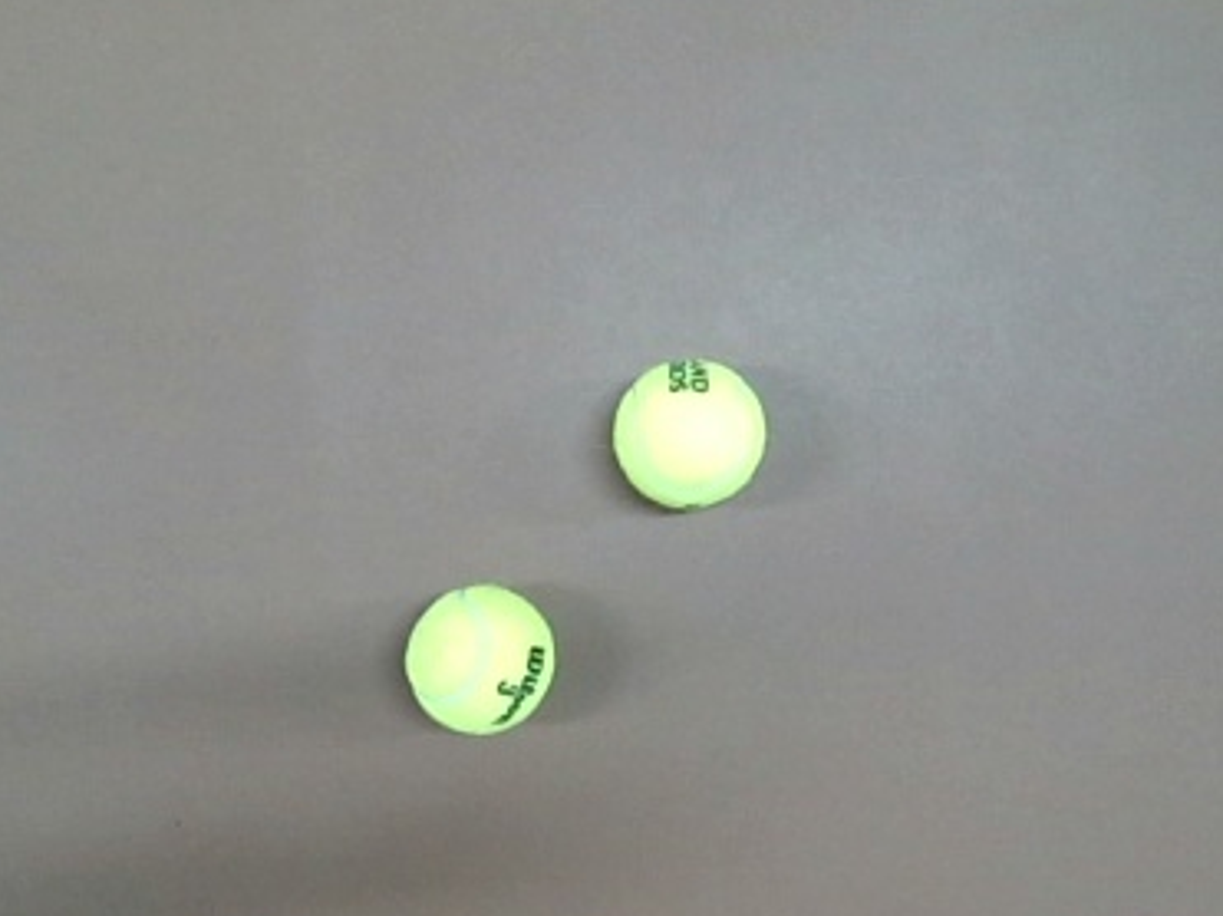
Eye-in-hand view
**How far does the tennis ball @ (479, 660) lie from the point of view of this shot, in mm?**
That's 562 mm.

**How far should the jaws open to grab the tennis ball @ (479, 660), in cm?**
Best guess: 6.5 cm.

